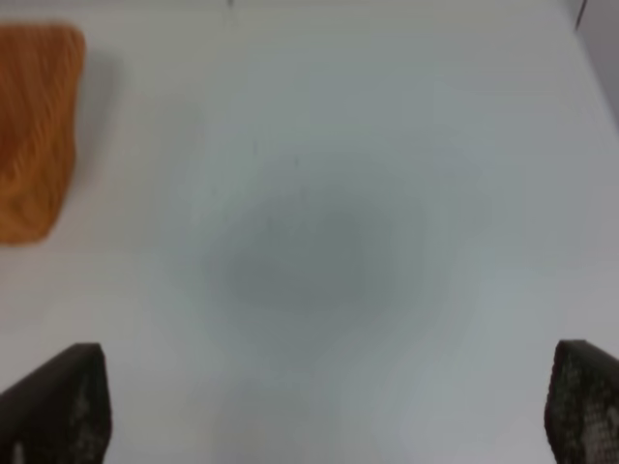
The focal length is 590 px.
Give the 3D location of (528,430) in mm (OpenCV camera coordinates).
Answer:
(137, 125, 375)

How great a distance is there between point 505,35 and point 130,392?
1.627ft

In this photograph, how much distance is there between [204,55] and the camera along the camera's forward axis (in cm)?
58.6

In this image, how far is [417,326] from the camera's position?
41.7 centimetres

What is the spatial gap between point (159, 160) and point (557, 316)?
1.110ft

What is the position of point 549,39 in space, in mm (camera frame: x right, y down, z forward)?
(243, -198, 609)

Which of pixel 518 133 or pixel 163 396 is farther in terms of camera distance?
pixel 518 133

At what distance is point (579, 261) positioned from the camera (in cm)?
45.1

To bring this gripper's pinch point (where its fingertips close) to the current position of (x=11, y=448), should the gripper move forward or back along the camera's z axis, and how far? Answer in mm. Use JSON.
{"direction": "back", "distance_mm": 29}

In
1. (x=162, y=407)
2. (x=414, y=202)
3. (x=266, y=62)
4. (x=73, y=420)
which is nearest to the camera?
(x=73, y=420)

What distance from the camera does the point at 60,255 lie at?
1.470ft

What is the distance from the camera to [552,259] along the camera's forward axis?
0.45 metres

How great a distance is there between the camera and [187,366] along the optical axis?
0.40m

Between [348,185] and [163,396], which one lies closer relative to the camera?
[163,396]

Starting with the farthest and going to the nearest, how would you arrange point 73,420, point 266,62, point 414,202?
1. point 266,62
2. point 414,202
3. point 73,420

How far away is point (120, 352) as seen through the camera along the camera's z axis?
0.40 metres

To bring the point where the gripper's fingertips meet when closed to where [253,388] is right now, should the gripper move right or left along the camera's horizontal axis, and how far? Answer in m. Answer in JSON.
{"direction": "left", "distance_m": 0.040}

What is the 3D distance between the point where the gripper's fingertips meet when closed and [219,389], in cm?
28.5

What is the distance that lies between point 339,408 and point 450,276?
0.430 ft

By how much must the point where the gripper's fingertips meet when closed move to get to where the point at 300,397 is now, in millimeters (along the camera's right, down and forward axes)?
(-10, 78, 265)

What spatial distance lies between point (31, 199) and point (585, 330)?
402 mm

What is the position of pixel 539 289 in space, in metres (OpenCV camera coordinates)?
(0.167, 0.042, 0.435)

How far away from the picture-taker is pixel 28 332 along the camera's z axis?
41.1cm

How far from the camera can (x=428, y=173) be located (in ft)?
1.64

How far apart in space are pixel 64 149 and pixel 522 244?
0.36 metres

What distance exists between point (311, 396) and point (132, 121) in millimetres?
300

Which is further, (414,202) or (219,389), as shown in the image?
(414,202)
